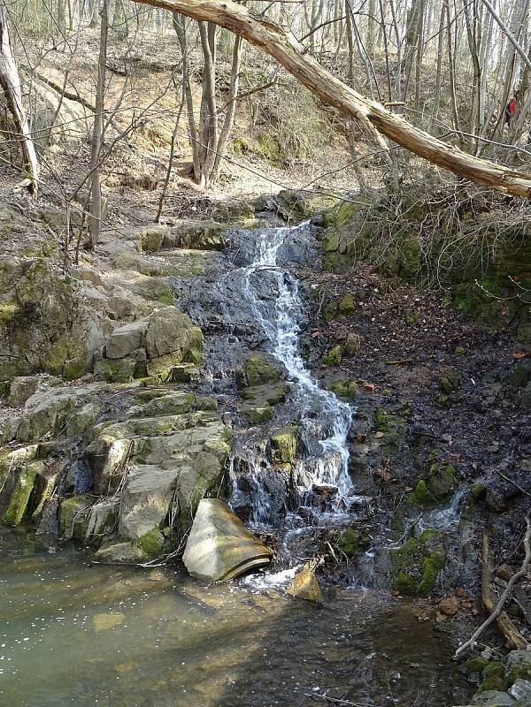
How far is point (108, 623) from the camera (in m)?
5.309
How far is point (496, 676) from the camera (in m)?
4.242
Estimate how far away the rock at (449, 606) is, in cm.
548.4
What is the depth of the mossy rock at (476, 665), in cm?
466.4
